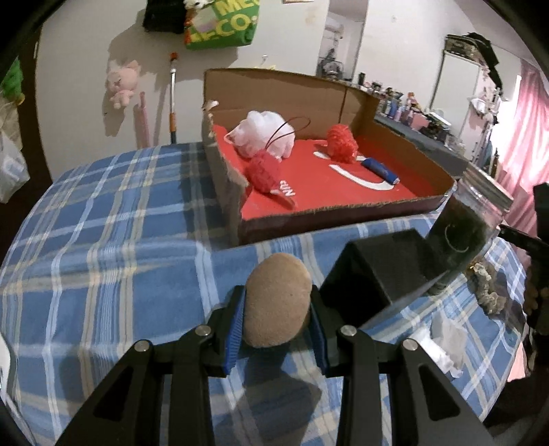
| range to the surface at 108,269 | 13.5 centimetres |
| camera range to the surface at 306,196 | 24.3 centimetres |
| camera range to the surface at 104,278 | 12.9 centimetres |
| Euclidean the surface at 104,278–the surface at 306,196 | 22.6 centimetres |
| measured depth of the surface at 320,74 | 98.3 centimetres |
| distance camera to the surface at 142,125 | 85.8 centimetres |
